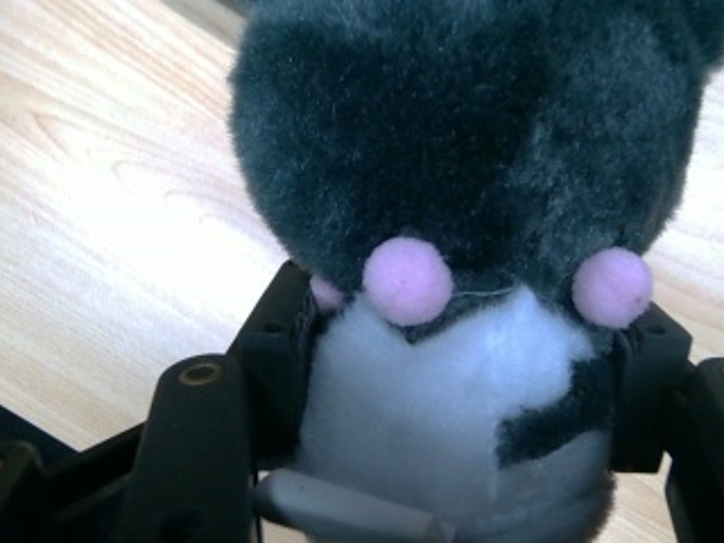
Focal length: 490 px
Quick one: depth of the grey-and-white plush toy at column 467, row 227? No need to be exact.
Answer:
Close to 0.07 meters.
